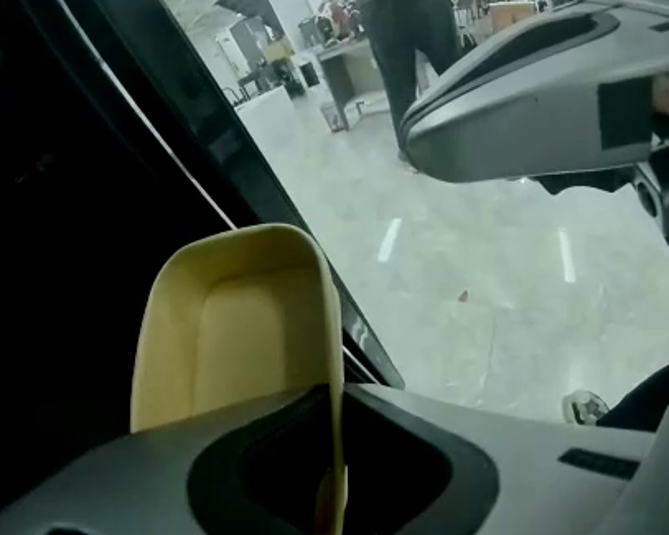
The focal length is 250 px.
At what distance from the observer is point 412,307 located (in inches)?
33.98

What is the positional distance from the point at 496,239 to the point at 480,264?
144 millimetres

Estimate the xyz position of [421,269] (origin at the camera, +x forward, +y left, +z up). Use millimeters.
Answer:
(950, -339, -6)

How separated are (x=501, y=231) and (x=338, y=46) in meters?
1.846

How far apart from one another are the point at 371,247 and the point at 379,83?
1774 mm

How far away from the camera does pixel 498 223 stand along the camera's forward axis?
93.7 cm

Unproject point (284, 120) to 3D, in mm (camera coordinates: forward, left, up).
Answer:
(2494, 547, 1622)

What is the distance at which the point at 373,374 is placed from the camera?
18.56 inches

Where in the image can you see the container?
(229, 346)

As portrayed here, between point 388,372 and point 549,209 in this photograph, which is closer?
point 388,372

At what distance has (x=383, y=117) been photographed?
7.006 ft

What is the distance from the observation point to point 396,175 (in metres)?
1.430

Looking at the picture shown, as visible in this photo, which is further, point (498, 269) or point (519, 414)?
point (498, 269)

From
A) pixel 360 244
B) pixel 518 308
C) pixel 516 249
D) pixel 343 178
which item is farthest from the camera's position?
pixel 343 178

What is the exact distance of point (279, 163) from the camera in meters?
2.296

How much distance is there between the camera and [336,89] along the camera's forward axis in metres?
1.980

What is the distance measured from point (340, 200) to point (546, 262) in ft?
3.630

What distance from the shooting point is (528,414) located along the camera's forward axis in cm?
51.5
